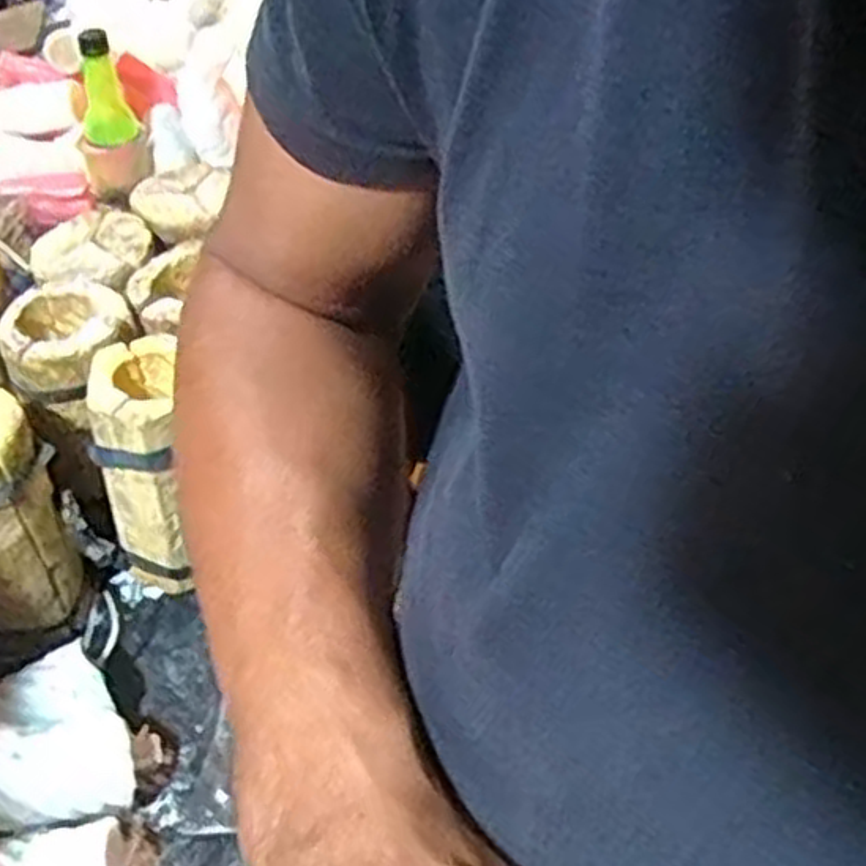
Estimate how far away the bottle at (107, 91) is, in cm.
107.8
